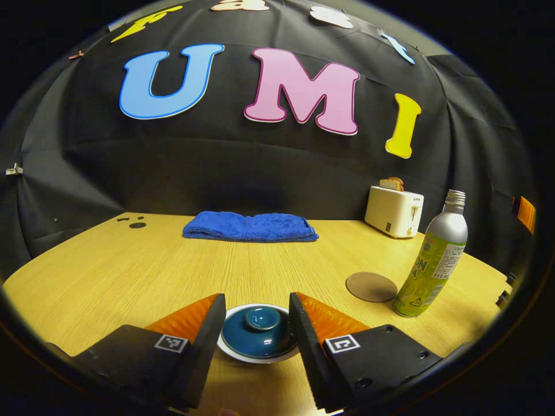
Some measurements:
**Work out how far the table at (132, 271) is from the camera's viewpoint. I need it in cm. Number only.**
22.6

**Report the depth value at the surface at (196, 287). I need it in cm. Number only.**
22.9

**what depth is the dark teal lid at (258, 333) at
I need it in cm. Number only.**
10.2

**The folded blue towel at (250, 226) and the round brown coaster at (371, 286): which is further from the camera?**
folded blue towel

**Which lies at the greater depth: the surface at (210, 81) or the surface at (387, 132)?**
surface at (387, 132)

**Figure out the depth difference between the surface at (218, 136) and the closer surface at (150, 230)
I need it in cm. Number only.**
7.1

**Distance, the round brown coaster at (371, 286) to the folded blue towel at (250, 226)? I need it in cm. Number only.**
34.6

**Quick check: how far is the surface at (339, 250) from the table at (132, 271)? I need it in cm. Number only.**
43.2

